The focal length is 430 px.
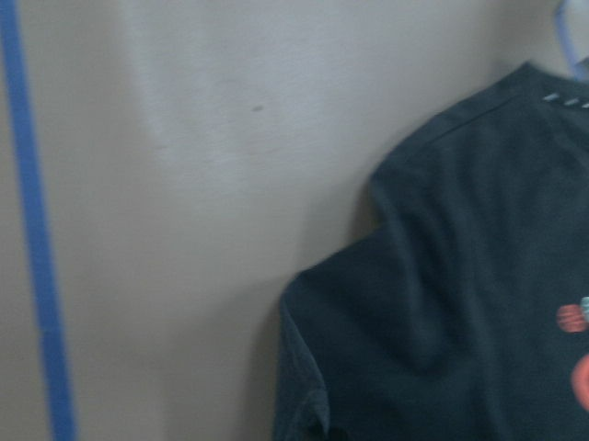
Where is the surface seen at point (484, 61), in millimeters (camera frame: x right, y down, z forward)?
(143, -123, 324)

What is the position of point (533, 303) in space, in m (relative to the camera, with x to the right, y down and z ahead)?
(0.155, 0.052, 0.277)

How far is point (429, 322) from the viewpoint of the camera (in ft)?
0.804

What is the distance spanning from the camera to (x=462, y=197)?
27.8 centimetres

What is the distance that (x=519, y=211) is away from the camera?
0.292m

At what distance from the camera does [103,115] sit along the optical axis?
0.223 m

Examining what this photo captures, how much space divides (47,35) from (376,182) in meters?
0.198

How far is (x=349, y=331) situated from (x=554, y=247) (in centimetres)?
16.8

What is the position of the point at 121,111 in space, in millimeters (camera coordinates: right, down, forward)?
(-92, -59, 226)

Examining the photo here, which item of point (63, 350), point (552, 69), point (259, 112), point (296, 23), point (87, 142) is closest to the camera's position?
point (63, 350)

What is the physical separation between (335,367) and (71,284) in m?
0.135

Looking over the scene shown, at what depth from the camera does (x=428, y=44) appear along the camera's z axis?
309 millimetres

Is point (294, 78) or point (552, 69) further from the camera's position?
point (552, 69)

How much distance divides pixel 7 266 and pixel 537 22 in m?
0.413

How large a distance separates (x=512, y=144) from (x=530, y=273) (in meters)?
0.091

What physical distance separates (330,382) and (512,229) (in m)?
0.164

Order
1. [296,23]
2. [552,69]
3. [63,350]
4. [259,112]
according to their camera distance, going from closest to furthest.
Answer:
[63,350]
[259,112]
[296,23]
[552,69]

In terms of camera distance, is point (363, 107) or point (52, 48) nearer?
point (52, 48)

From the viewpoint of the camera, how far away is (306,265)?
237 mm

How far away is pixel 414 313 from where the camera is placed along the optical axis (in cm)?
24.1

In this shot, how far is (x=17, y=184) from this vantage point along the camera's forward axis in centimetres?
20.2

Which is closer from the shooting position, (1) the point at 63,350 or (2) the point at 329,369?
(1) the point at 63,350

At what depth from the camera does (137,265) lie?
0.209 meters
